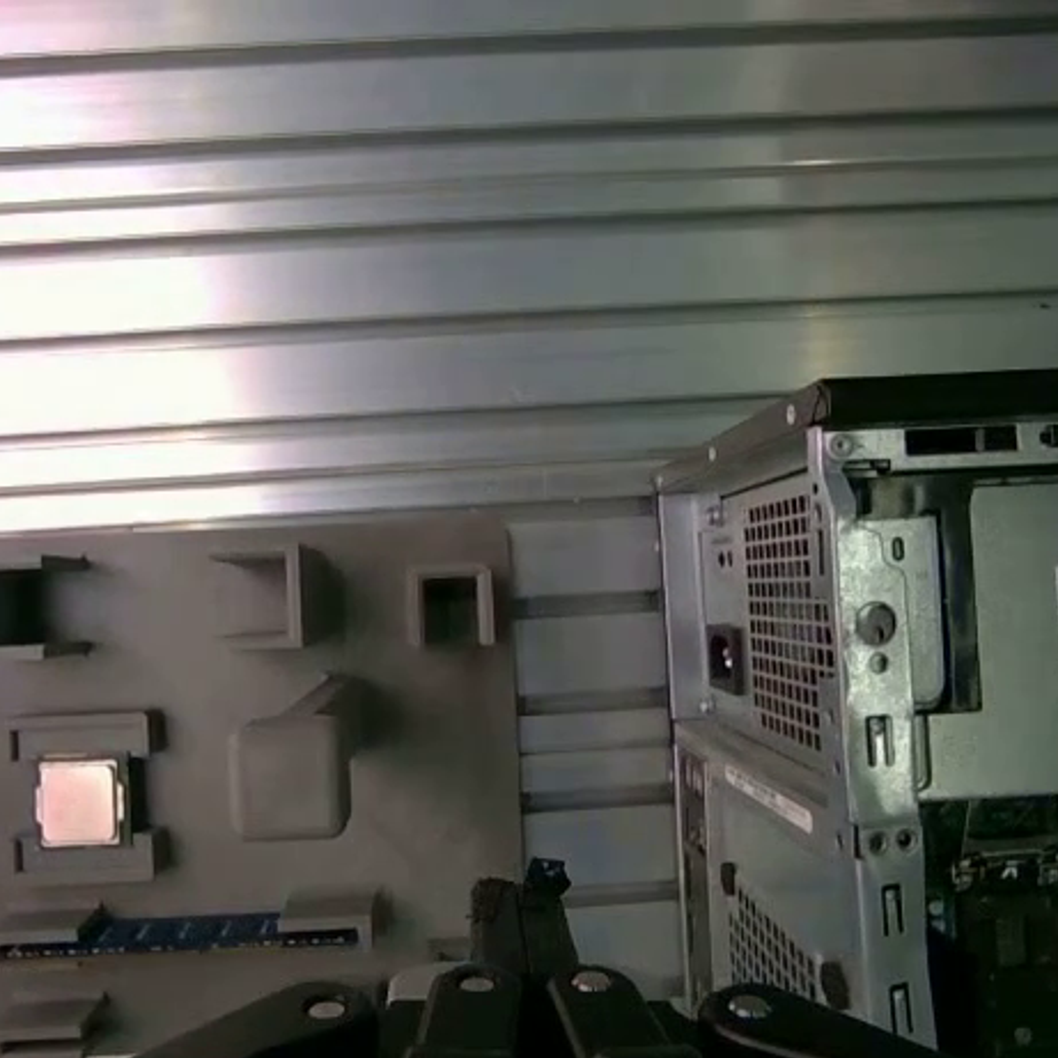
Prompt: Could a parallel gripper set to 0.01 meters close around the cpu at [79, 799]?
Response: no

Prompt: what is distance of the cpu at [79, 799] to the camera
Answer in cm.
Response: 35

